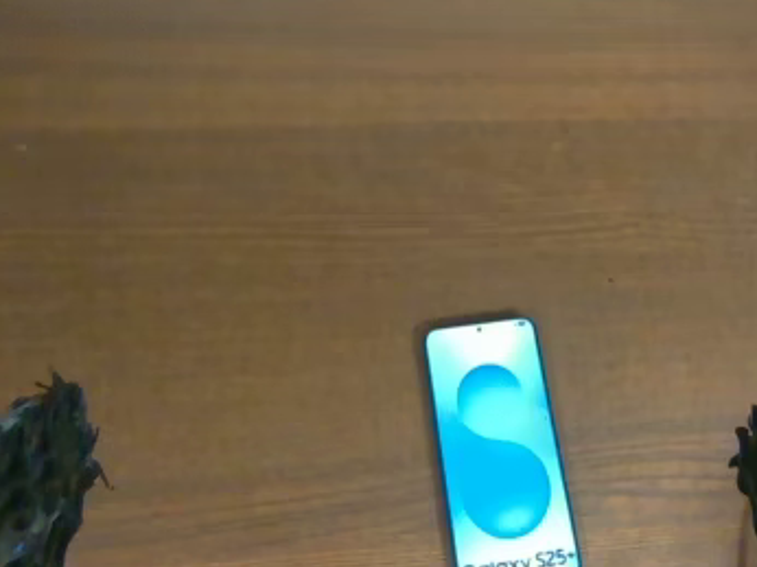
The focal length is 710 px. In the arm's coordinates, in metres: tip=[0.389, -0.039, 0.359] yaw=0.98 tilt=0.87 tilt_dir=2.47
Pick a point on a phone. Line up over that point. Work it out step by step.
Phone: at (499, 447)
Where the gripper would land: (363, 485)
Offset right in the picture ≈ 0.084 m
Offset up in the picture ≈ 0.022 m
Picture right, in the arm's axes = (cos(yaw), sin(yaw)) = (cos(0.98), sin(0.98)) = (0.557, 0.830)
Picture up, in the arm's axes = (-sin(yaw), cos(yaw)) = (-0.830, 0.557)
Move = offset right * picture right + offset up * picture up = 0.084 * (0.557, 0.830) + 0.022 * (-0.830, 0.557) = (0.029, 0.082) m
New position = tip + move = (0.389, -0.039) + (0.029, 0.082) = (0.418, 0.043) m
Length of the move = sqrt(0.029^2 + 0.082^2) = 0.087 m
Lined up before moving (within 0.02 m)? 0.087 >= 0.02, so no
